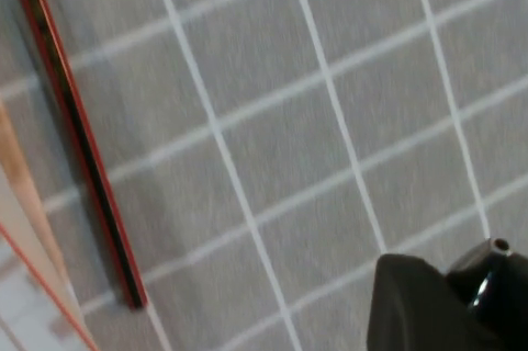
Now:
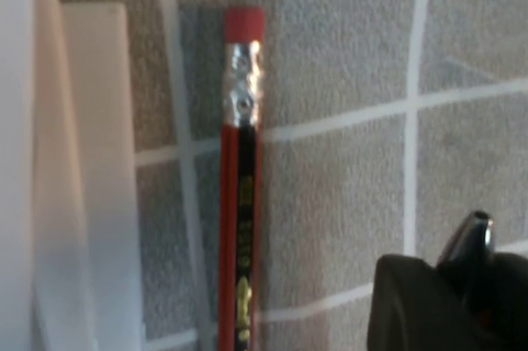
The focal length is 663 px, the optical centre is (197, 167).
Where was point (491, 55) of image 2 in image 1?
out of view
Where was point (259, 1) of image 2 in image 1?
out of view
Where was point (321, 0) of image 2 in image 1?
out of view
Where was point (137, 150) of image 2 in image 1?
out of view
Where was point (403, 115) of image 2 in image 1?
out of view
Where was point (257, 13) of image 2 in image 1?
out of view
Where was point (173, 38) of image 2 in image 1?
out of view
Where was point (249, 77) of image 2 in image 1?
out of view
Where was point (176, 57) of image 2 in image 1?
out of view
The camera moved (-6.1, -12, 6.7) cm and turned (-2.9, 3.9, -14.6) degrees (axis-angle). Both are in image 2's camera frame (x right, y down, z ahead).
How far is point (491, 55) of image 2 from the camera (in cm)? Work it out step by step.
In image 1: out of view, so can't triangulate
Depth ~ 13.1 cm
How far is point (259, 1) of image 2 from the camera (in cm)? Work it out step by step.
In image 1: out of view, so can't triangulate
Depth ~ 11.4 cm
